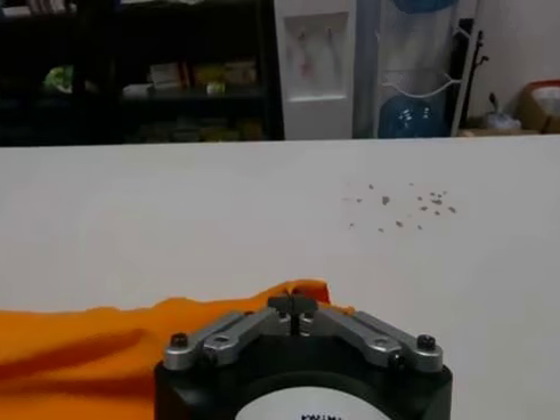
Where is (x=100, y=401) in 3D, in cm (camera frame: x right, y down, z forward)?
(-12.8, 13.7, 26.4)

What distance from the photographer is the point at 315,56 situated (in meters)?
1.463

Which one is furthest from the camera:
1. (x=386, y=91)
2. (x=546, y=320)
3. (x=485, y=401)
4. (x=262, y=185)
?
(x=386, y=91)

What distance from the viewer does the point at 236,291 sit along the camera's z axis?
342 mm

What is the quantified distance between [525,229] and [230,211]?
1.003ft

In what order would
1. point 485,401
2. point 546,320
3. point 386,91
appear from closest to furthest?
1. point 485,401
2. point 546,320
3. point 386,91

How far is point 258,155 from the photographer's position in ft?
1.757

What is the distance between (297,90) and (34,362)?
4.664 ft

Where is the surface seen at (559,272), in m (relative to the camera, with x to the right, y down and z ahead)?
(0.242, 0.054, 0.330)

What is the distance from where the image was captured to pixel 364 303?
0.321 meters

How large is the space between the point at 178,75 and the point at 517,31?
1523 millimetres

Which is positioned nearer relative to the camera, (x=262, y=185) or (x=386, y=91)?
(x=262, y=185)

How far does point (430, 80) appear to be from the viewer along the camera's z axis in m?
1.782

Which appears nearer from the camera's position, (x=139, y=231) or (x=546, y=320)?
(x=546, y=320)

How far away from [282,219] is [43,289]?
250mm

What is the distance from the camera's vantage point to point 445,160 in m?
0.486

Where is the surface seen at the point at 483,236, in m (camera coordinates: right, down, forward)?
(0.198, 0.026, 0.371)

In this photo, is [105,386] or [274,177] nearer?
[105,386]

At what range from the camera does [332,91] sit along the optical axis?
153.3 cm

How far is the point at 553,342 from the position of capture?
0.914ft

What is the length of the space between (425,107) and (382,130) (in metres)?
0.198

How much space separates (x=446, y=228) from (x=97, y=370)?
1.107 ft

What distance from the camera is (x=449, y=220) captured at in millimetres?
394
